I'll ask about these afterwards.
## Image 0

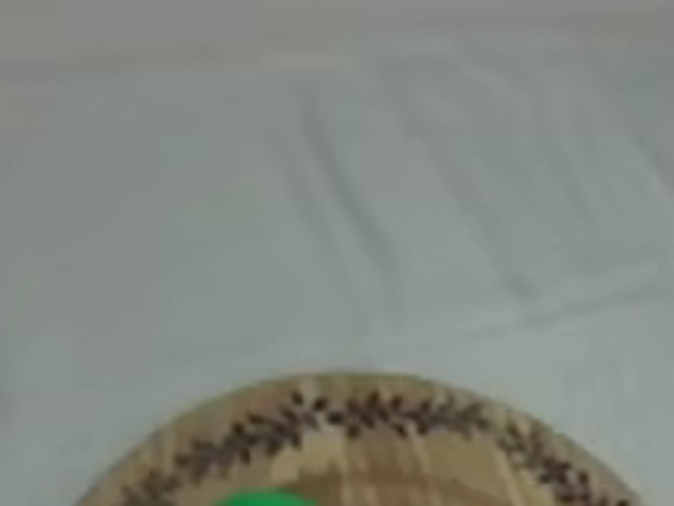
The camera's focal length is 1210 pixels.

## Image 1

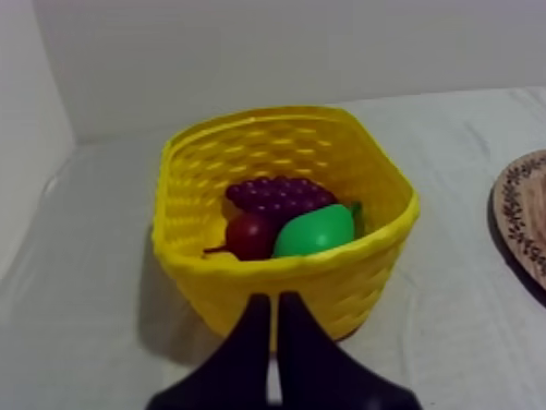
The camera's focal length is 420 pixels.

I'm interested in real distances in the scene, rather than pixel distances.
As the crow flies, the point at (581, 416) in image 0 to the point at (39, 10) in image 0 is 36.7 cm.
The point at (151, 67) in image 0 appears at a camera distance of 70.8 cm.
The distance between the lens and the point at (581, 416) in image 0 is 60.3 cm.
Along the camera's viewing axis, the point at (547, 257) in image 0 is 67.1 cm out.
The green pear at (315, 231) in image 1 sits 35.0 cm from the camera.
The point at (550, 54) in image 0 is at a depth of 78.8 cm.
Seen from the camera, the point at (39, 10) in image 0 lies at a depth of 65.4 cm.
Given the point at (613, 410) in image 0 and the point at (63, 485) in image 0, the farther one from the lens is the point at (613, 410) in image 0.
